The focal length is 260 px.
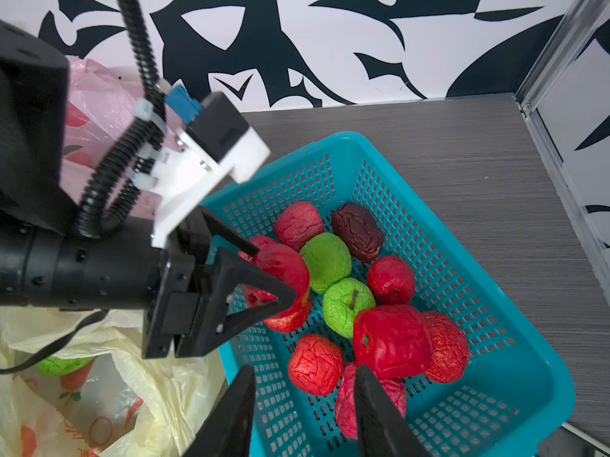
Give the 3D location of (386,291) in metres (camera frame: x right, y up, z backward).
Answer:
(0.096, -0.069, -0.296)

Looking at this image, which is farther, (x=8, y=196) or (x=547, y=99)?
(x=547, y=99)

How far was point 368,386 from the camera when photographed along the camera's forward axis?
7.9cm

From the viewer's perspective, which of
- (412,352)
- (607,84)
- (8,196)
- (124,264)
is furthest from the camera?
(607,84)

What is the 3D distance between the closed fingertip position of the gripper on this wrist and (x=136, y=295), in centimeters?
11.2

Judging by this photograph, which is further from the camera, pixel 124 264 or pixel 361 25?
pixel 361 25

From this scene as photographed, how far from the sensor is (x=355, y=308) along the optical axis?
283 millimetres

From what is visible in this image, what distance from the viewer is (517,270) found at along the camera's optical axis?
0.341 meters

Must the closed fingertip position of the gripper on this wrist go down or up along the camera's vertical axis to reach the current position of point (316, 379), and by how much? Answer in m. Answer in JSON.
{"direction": "down", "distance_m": 0.093}

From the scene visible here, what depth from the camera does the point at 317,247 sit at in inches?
12.41

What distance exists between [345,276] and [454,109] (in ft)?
1.338

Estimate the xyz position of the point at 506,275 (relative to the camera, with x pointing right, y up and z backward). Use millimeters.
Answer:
(275, -60, -341)

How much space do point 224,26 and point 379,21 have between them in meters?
0.269

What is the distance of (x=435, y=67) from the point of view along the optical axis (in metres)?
0.481

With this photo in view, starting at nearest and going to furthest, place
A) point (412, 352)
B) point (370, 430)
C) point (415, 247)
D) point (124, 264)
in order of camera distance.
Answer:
1. point (370, 430)
2. point (124, 264)
3. point (412, 352)
4. point (415, 247)

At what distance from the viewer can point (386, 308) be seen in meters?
0.254

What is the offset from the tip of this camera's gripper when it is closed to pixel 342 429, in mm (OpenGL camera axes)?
(33, -129, -149)

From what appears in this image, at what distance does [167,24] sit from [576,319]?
73.9cm

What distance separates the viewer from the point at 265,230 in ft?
1.218

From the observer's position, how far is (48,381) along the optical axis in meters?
0.314

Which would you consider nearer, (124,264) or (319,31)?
(124,264)

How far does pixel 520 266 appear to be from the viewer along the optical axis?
34.4 cm

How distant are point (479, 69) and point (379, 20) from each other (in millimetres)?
216

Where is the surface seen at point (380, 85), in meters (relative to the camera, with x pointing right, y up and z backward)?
(0.154, 0.272, -0.520)

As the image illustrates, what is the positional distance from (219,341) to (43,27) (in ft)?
2.169

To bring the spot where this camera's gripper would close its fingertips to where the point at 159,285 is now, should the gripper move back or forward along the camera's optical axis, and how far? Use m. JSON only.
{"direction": "forward", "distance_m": 0.052}
